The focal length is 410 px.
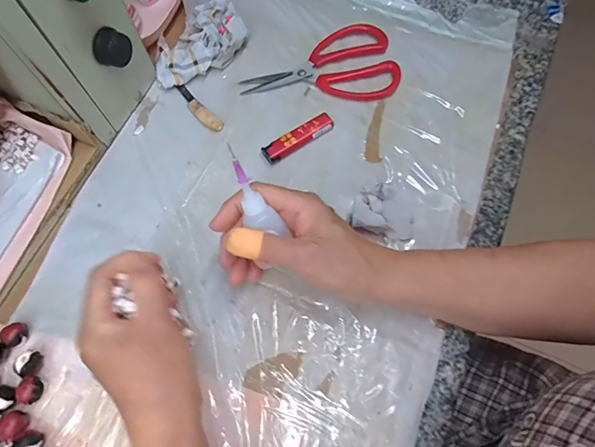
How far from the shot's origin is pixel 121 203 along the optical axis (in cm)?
39.3

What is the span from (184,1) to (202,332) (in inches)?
14.39

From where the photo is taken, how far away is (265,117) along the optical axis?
1.388 ft

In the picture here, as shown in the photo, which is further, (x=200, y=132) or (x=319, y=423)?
(x=200, y=132)

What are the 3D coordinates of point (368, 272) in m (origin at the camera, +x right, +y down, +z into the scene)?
(0.050, 0.034, 0.289)

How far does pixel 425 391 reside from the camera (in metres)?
0.325

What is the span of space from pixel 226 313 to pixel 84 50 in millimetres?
253

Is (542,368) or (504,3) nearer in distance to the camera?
(542,368)

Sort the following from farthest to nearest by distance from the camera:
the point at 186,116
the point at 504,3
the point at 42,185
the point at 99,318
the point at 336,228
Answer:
the point at 504,3
the point at 186,116
the point at 42,185
the point at 336,228
the point at 99,318

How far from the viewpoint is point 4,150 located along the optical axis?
396 mm

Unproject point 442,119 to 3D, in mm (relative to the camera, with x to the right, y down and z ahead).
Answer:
(149, -106, 420)

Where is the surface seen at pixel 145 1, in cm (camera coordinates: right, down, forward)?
(-18.3, -26.7, 49.5)

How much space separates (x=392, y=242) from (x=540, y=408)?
164 mm

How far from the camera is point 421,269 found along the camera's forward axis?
302 mm

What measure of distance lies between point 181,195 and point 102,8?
6.79 inches

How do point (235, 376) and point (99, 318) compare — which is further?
point (235, 376)

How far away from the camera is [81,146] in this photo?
394mm

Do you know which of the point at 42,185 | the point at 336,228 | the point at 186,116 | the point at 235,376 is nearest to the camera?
the point at 336,228

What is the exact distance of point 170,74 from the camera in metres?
0.435

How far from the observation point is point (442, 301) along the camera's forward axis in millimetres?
307

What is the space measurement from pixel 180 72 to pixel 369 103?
20.1 cm

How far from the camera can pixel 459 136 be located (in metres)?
0.413

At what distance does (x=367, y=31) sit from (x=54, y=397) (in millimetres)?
464
